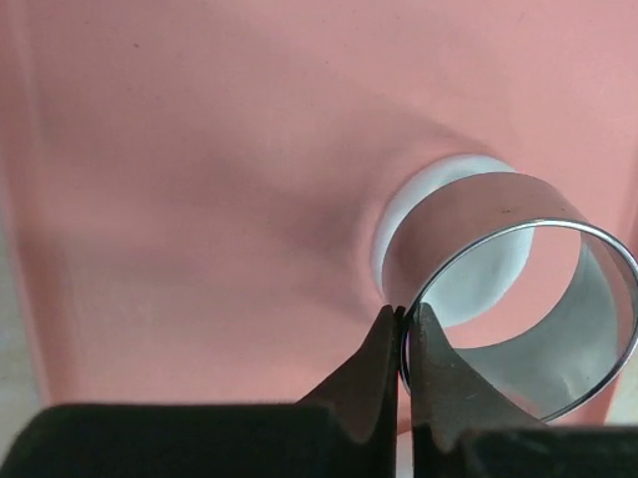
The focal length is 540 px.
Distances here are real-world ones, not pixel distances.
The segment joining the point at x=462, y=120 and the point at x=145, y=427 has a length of 0.150 metres.
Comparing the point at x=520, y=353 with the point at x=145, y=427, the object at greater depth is the point at x=520, y=353.
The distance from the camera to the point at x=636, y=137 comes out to 0.192 metres.
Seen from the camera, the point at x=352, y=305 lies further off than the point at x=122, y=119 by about 0.041 metres.
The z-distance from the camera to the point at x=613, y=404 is 0.264 metres.
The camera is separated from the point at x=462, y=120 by 0.166 metres.
